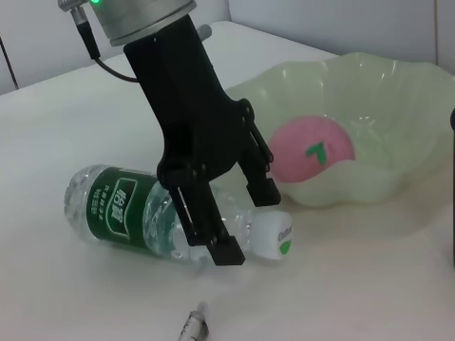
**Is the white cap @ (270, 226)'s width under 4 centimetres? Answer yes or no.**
yes

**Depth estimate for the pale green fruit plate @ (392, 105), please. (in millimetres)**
528 millimetres

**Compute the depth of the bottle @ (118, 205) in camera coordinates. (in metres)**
0.425 metres

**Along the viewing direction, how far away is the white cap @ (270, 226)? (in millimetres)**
381 millimetres

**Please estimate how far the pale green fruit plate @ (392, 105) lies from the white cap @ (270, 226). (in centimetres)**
21.9 centimetres

